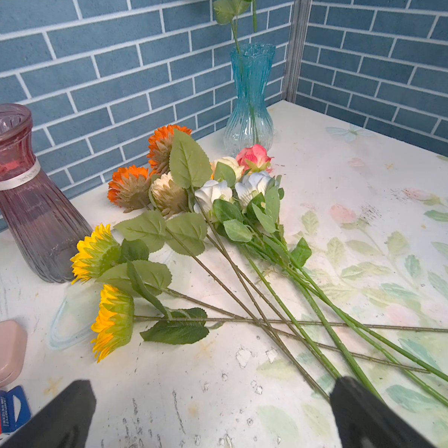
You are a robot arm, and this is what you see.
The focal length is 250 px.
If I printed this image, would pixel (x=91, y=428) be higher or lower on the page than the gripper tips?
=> lower
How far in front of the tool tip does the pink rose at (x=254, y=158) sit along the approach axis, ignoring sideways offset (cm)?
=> 43.6
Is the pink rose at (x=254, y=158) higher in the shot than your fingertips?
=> yes
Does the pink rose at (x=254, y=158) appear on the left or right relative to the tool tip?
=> right
